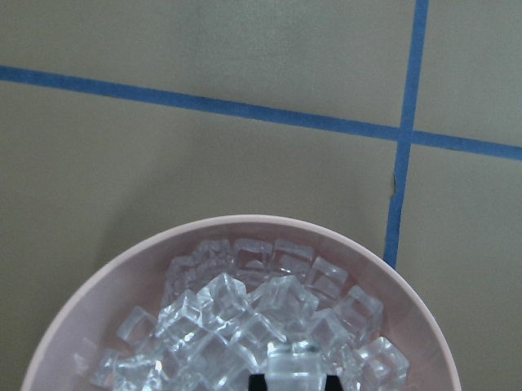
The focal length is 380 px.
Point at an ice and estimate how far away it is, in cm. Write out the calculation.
Position in the image: (360, 311)
Edges: (342, 299), (374, 333)
Apparent size = √((374 - 342)² + (333 - 299)²) = 47 px
Actual size ≈ 2.8 cm
Depth = focal length · actual size / apparent size = 380 · 2.8 / 47 = 22.6 cm
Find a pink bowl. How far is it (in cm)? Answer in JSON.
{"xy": [129, 281], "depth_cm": 19.7}
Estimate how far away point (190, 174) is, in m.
0.264
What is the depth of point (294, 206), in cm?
26.9
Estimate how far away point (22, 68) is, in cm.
25.7
